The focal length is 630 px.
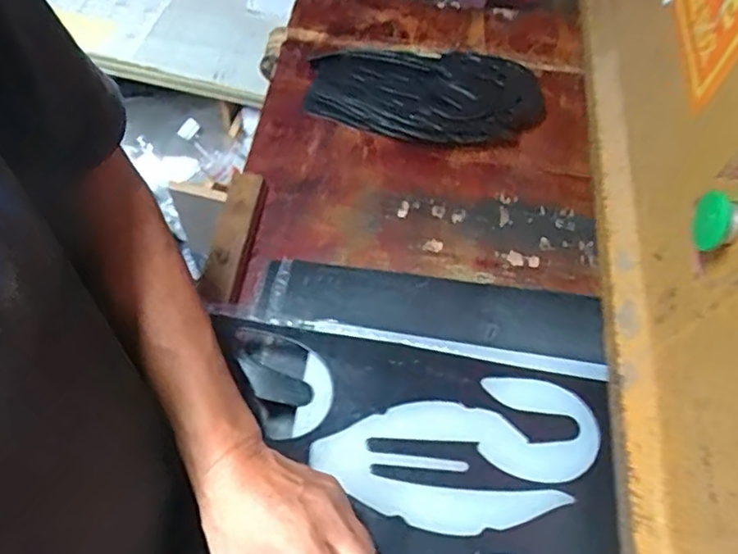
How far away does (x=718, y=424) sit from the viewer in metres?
0.386

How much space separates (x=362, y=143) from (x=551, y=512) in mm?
440

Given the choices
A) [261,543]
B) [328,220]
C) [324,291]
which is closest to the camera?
[261,543]

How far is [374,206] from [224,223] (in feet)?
0.528

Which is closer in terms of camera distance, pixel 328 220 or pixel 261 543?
pixel 261 543

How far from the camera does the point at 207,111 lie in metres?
1.030

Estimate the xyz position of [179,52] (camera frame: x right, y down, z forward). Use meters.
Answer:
(-0.307, -0.363, 1.022)

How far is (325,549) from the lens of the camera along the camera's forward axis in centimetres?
39.1

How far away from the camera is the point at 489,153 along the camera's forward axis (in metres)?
0.716

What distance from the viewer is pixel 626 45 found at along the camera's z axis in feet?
2.186

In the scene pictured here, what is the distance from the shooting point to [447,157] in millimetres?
721

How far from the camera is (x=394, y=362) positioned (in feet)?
1.807

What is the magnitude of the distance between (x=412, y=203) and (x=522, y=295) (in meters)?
0.156

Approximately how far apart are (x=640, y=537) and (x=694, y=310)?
0.159 m

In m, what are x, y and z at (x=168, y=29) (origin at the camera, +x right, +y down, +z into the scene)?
(-0.334, -0.412, 1.052)

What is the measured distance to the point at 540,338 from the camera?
0.576 m

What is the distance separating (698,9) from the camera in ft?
1.630

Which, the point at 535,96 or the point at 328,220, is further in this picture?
the point at 535,96

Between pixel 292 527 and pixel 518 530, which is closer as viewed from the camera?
pixel 292 527

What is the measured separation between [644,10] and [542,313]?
0.992 ft

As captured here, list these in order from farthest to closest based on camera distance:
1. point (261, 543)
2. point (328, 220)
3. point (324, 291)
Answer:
point (328, 220) > point (324, 291) > point (261, 543)

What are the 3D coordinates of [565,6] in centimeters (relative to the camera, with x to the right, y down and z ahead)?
(24.9, -34.4, 80.0)

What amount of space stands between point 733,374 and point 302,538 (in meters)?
0.281
